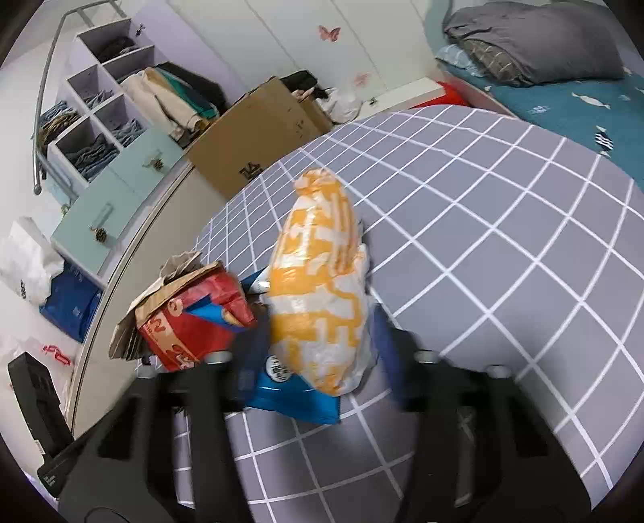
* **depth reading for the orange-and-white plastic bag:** 11.0 cm
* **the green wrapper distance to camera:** not in this picture
